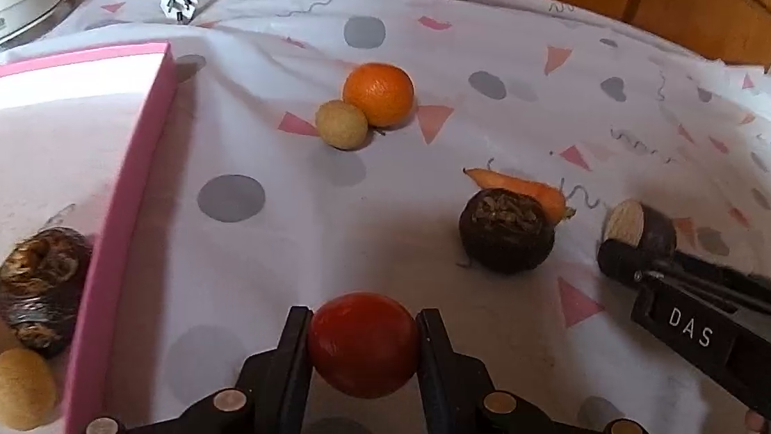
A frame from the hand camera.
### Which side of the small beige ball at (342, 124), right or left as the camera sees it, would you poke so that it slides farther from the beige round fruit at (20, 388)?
Left.

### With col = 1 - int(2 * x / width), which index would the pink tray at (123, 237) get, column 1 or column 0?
Column 1.

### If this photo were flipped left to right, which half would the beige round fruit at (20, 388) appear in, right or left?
Right.

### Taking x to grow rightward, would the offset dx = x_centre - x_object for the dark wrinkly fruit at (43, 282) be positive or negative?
Positive.

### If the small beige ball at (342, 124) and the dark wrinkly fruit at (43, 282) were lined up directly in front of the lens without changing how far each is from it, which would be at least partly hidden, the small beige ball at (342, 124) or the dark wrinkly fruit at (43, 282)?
The small beige ball.

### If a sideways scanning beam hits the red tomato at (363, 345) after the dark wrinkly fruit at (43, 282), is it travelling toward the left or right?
Right.

